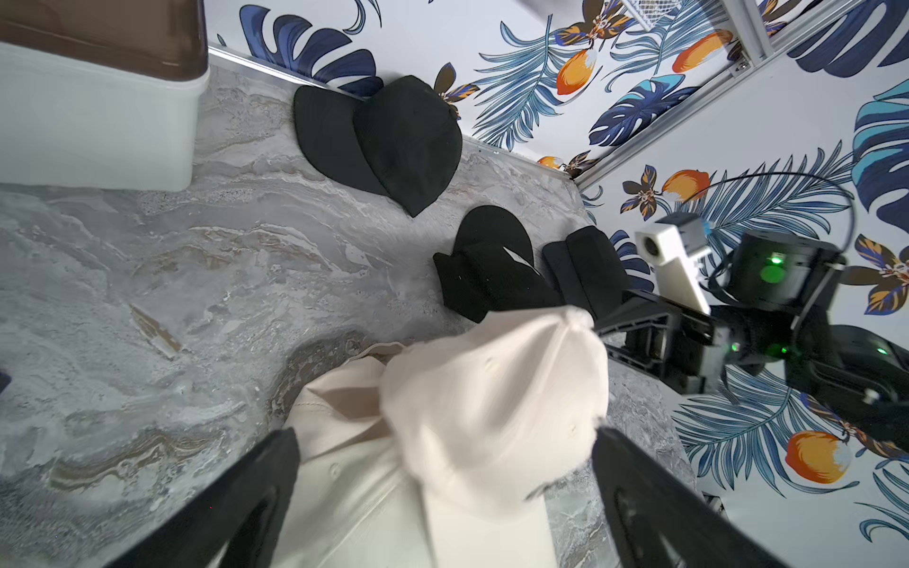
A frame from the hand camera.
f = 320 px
what depth is the top black cap at [383, 143] at

That's 41.4 cm.

Looking at the top black cap at [383, 143], how wide is it?

roughly 15.7 cm

